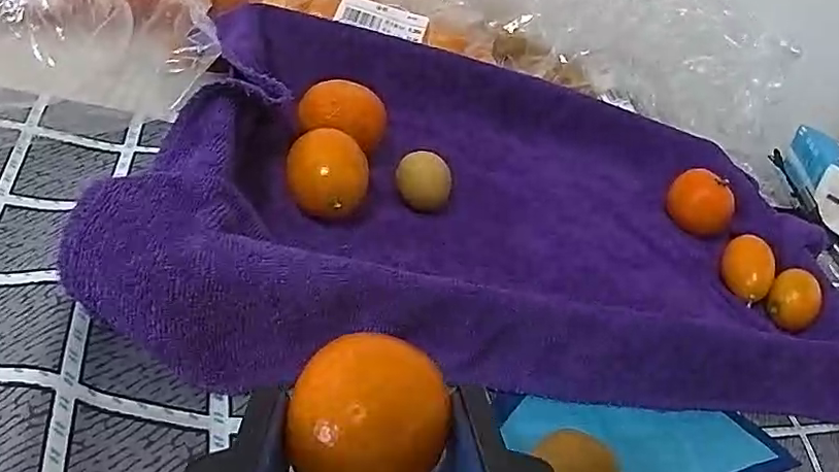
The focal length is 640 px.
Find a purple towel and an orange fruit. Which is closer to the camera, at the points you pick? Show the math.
Purple towel: at (558, 276), depth ≈ 26.1 cm
Orange fruit: at (368, 411), depth ≈ 10.3 cm
Compare the depths: 10.3 < 26.1
Closer: orange fruit
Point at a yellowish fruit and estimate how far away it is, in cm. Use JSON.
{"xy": [420, 174], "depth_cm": 25.7}
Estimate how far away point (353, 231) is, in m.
0.240
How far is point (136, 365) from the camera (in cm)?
16.7
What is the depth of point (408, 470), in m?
0.104
